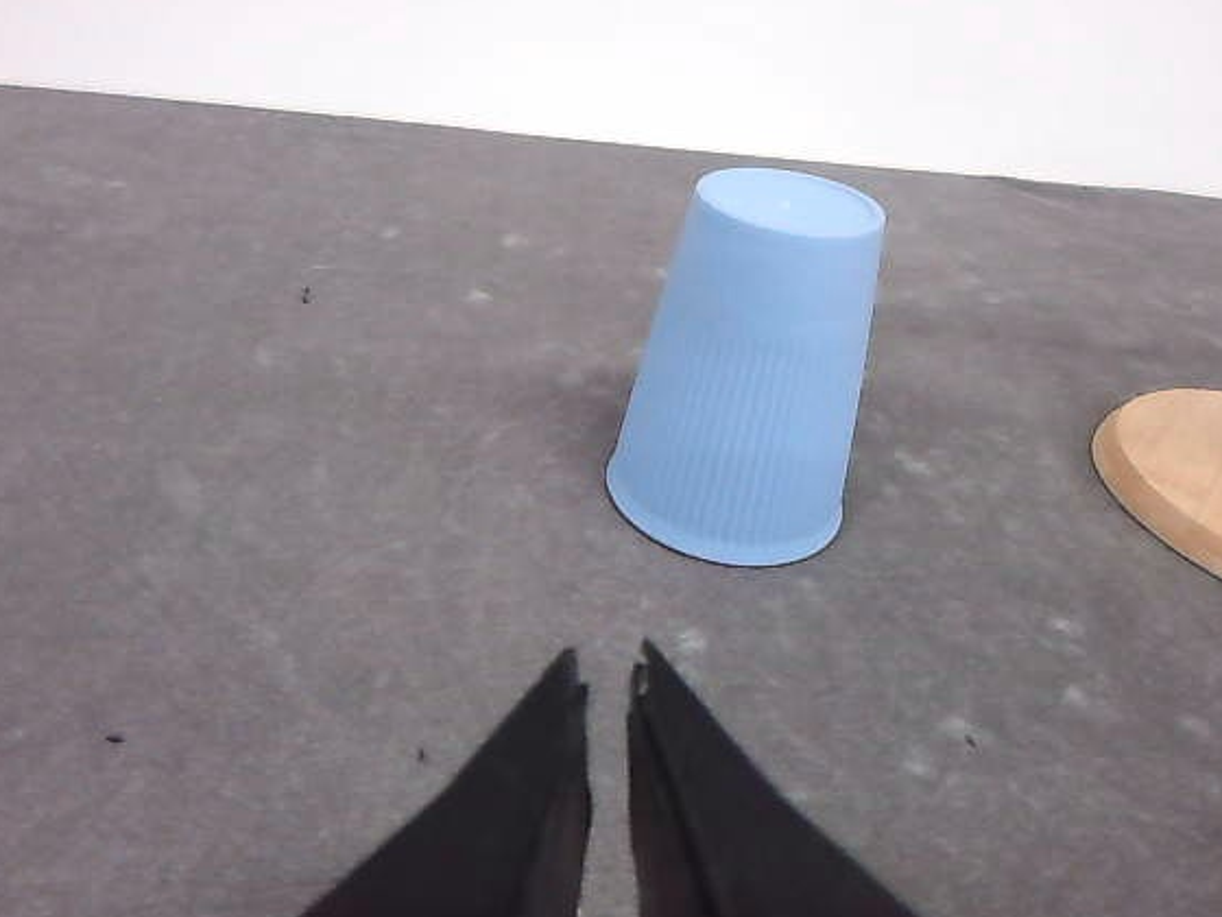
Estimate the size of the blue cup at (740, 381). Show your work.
True span ≈ 12.7 cm
Edge pixels: (714, 559), (773, 168)
Span in pixels = √((773 − 714)² + (559 − 168)²) = 395 px
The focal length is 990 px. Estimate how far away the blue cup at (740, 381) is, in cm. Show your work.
Distance = focal length × true span / span in pixels = 990 × 12.7 / 395 = 31.8 cm
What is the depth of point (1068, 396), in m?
0.458
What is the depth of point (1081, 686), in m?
0.298
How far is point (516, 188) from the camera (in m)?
0.604
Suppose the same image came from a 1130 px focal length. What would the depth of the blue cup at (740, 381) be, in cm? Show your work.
Distance = focal length × true span / span in pixels = 1130 × 12.7 / 395 = 36.3 cm
